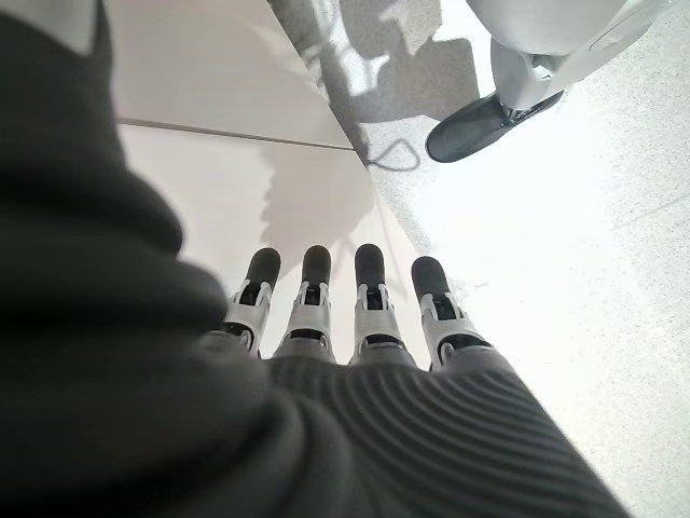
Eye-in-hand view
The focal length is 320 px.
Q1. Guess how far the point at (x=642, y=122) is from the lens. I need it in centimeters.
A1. 38.7 centimeters

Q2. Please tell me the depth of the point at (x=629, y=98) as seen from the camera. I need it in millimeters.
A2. 386 millimeters

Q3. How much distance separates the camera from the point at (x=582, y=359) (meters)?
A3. 0.481 meters

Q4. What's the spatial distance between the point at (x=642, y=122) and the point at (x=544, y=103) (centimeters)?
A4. 12.0 centimeters

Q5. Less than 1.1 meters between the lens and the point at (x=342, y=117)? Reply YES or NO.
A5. YES

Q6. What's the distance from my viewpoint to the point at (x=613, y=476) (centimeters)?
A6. 51.3 centimeters

